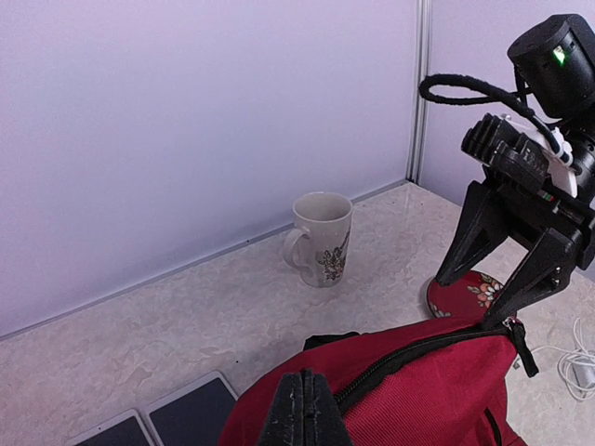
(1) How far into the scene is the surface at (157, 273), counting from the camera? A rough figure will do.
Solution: 60 centimetres
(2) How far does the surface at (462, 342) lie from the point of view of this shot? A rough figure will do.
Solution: 18 centimetres
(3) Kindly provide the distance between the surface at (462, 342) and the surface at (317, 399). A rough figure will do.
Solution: 15 centimetres
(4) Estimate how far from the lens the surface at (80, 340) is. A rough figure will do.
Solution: 44 centimetres
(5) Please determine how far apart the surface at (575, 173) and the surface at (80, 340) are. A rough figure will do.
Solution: 65 centimetres
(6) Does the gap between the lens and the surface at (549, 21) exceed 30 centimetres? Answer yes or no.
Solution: No
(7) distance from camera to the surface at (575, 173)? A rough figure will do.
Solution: 16 centimetres
